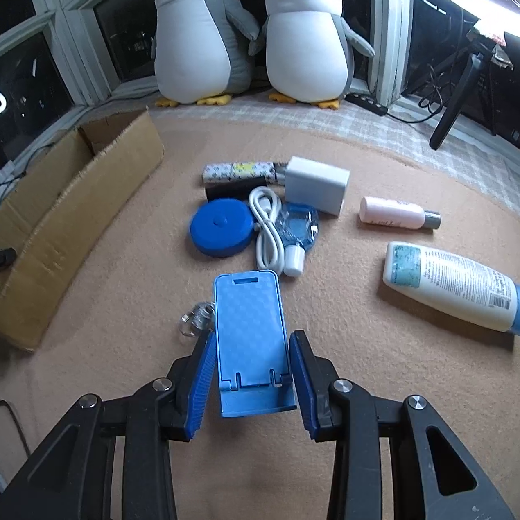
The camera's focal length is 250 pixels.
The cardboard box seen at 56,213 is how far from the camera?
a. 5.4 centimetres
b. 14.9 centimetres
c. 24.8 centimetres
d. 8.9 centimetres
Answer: b. 14.9 centimetres
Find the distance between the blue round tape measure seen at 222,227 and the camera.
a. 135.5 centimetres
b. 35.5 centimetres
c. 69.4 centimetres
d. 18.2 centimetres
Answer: d. 18.2 centimetres
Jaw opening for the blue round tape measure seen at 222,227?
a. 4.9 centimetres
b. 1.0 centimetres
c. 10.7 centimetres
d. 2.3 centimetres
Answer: a. 4.9 centimetres
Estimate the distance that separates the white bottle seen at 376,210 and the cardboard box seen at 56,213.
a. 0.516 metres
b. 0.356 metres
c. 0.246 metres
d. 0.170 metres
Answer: c. 0.246 metres
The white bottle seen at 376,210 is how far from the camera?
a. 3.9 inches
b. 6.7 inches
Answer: b. 6.7 inches
